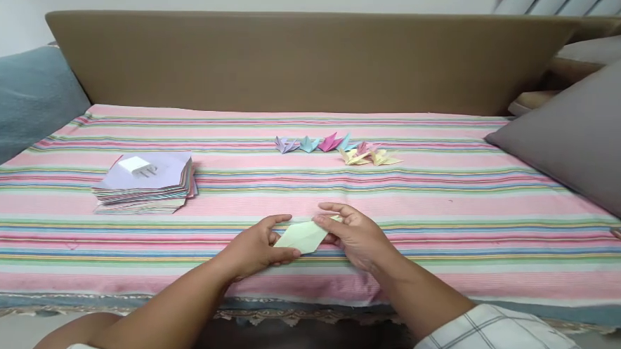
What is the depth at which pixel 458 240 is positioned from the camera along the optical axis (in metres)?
0.412

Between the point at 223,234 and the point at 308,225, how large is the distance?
0.145 meters

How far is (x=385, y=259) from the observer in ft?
0.931

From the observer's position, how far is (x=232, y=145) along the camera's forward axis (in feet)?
1.843

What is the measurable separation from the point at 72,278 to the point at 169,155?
0.289 meters

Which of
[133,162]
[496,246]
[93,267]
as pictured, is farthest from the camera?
[496,246]

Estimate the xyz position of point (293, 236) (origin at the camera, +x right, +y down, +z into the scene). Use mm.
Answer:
(-27, 115, 324)

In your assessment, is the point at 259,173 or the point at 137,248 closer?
the point at 137,248

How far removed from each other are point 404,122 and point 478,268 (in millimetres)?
585

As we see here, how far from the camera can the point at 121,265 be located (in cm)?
29.7

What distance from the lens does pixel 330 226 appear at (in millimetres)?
312

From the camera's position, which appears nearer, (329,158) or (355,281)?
(355,281)

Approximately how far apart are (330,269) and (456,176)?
1.345ft

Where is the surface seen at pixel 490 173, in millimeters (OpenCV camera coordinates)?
(407, -7, 599)

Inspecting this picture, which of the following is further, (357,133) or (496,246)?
(357,133)

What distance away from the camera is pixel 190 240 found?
1.098ft

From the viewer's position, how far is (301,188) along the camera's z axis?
0.461 m

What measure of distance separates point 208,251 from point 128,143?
47.1 cm

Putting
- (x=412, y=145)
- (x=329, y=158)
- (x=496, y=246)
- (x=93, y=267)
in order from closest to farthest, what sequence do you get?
(x=93, y=267)
(x=496, y=246)
(x=329, y=158)
(x=412, y=145)

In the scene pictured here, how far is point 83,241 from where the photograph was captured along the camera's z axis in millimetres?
312

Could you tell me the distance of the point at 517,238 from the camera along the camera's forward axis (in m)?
0.431

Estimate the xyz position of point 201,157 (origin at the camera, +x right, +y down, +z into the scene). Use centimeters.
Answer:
(-26.4, -5.4, 50.3)

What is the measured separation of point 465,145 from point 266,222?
64.0 centimetres
